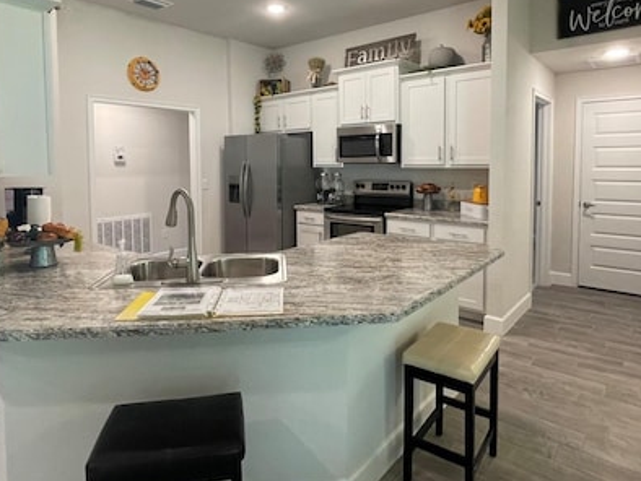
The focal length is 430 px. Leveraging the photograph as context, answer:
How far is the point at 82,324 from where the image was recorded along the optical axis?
132cm

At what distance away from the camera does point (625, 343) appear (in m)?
3.43

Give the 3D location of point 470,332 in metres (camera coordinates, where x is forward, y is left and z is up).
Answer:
(2.10, -0.71, -0.41)

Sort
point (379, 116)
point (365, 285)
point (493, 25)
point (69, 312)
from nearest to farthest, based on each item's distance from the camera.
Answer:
point (69, 312)
point (365, 285)
point (493, 25)
point (379, 116)

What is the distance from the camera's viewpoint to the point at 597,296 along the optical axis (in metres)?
4.51

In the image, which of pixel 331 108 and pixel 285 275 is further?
pixel 331 108

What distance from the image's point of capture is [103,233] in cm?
514

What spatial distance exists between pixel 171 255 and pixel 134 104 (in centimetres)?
287

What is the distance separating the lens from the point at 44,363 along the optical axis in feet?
5.15

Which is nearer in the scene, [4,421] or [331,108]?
[4,421]

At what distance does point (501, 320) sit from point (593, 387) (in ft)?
2.71

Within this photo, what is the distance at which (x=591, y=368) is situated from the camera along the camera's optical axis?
10.0 feet

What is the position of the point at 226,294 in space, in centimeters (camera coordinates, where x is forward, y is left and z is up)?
(157, 34, -18)

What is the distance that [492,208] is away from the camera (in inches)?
134

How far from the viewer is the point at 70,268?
77.0 inches

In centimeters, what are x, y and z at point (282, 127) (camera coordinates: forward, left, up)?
(511, 47, 141)

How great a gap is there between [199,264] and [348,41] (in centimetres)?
384

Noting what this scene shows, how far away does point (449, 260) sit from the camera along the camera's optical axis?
2.09 meters

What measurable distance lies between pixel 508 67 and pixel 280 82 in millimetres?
2947

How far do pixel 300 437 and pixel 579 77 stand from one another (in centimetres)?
457

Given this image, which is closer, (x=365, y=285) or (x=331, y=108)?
(x=365, y=285)

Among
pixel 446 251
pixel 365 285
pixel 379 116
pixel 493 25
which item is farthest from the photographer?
pixel 379 116

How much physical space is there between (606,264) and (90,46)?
5.64 m
